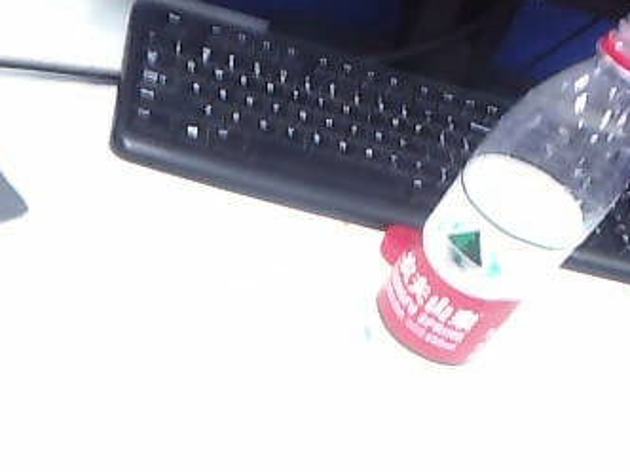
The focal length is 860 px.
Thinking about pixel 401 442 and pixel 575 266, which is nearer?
pixel 401 442

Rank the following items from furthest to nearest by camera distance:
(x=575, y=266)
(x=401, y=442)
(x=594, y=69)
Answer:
(x=575, y=266)
(x=401, y=442)
(x=594, y=69)

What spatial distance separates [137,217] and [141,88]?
0.097 metres

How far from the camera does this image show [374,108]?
2.012 ft

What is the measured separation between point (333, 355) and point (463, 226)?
0.111 metres

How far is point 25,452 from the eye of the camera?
0.359 m

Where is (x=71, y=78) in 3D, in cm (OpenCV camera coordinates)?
(-16.0, -10.4, 55.1)

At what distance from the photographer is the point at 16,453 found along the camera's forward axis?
357mm

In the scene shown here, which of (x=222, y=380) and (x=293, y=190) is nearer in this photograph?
(x=222, y=380)

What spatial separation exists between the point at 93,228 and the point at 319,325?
0.136 m

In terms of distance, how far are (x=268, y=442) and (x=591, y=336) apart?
0.262 metres

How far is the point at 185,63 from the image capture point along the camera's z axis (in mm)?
564

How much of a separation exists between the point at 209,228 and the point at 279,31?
0.251 metres

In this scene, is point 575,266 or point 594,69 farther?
point 575,266

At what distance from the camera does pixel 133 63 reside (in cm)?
54.7

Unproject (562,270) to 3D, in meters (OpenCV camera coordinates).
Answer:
(0.172, 0.023, 0.622)

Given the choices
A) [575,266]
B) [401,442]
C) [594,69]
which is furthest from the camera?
[575,266]

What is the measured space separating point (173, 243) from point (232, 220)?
0.155ft

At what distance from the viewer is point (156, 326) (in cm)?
43.4

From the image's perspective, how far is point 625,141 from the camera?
37.1cm

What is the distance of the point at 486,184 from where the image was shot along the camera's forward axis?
0.398 meters

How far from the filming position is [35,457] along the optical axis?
360 mm

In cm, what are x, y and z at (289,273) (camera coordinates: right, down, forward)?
(-1.5, 2.2, 50.4)
